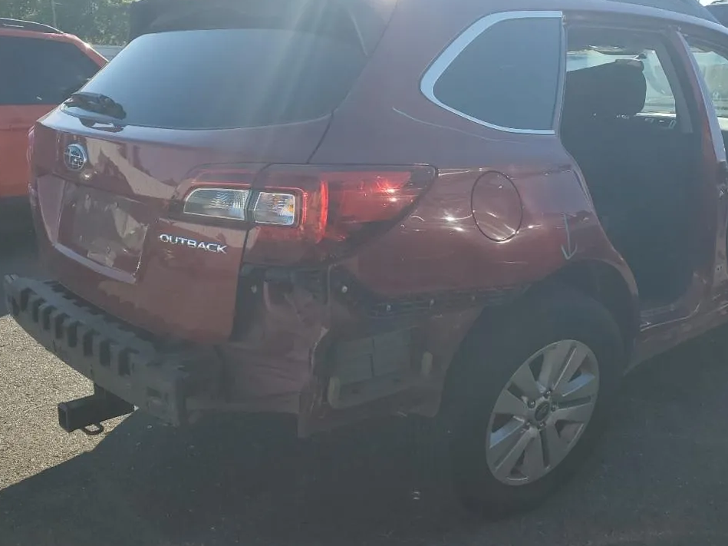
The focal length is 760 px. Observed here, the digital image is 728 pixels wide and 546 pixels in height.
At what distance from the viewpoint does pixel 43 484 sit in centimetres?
301

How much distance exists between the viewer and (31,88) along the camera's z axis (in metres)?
6.14

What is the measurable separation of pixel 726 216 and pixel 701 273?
0.28 meters

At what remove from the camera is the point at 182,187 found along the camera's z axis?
2.22 meters

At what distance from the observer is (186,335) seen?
91.1 inches

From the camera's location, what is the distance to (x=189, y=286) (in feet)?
7.40

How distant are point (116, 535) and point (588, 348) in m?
1.79

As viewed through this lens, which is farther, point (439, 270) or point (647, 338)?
point (647, 338)

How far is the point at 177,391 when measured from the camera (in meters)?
2.16

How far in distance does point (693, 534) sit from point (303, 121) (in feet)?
6.47

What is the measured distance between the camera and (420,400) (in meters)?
2.38

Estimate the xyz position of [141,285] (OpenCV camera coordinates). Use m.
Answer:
(-0.69, 0.04, 2.41)

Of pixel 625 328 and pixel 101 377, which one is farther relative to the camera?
pixel 625 328

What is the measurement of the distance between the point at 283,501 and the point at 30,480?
1006 mm

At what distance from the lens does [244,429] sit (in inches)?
134

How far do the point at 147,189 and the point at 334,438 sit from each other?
149 centimetres

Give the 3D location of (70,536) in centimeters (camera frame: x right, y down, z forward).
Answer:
(-101, 90, 269)

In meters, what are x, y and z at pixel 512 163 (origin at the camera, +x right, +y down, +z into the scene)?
(0.48, -0.35, 2.41)

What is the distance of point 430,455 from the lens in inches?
100

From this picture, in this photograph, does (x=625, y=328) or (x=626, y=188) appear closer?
(x=625, y=328)

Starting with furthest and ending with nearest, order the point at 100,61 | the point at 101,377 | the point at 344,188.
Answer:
the point at 100,61
the point at 101,377
the point at 344,188

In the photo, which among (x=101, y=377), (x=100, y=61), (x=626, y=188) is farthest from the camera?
(x=100, y=61)

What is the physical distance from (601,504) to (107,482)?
1.90 metres
